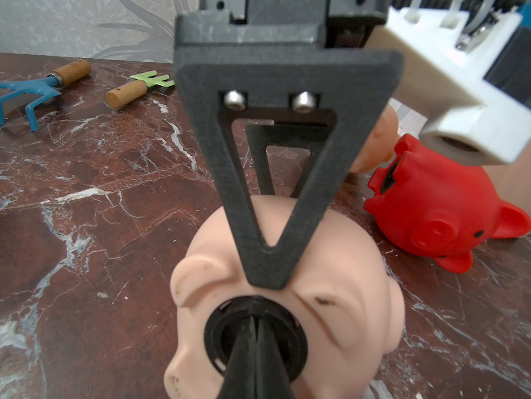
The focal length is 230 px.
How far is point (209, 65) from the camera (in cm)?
6.7
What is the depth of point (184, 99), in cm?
7.3
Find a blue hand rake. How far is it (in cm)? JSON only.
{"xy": [65, 75], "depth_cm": 35.2}
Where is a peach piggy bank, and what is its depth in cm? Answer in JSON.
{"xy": [341, 301], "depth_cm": 8.1}
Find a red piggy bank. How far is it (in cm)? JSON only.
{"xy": [437, 208], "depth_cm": 20.5}
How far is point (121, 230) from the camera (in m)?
0.204
